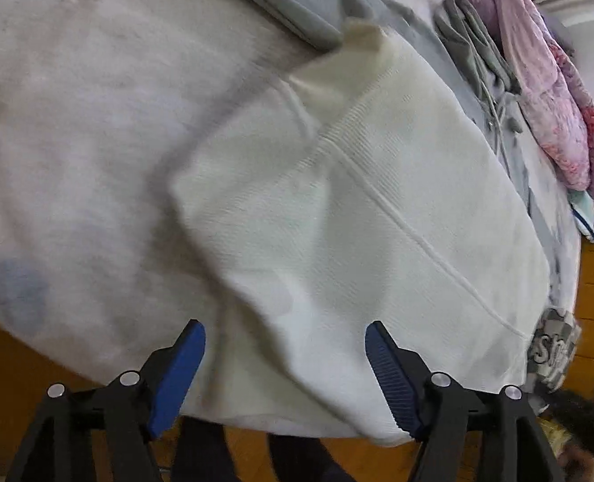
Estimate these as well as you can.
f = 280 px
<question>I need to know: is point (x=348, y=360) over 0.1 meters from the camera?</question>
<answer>yes</answer>
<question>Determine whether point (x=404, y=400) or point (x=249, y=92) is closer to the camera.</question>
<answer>point (x=404, y=400)</answer>
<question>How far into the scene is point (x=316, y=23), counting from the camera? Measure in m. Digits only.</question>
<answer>0.189</answer>
